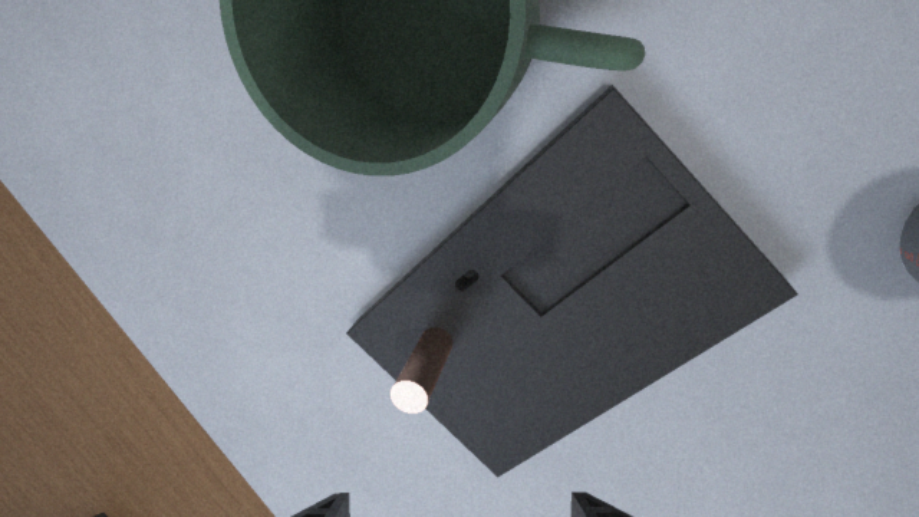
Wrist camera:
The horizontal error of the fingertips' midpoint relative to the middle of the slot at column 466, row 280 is 0.034 m.
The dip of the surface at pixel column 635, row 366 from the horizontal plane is 0°.
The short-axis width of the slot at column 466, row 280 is 0.006 m.
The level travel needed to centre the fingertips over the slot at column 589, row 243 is 0.026 m.
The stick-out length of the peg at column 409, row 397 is 0.047 m.
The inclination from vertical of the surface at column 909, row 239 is 0°.
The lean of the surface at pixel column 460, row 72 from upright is 90°.
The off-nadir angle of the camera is 26°.
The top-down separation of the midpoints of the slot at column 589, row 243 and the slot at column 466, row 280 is 0.060 m.
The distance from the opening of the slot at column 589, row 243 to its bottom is 0.005 m.
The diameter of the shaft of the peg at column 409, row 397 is 0.017 m.
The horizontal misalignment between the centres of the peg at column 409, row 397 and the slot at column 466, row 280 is 0.039 m.
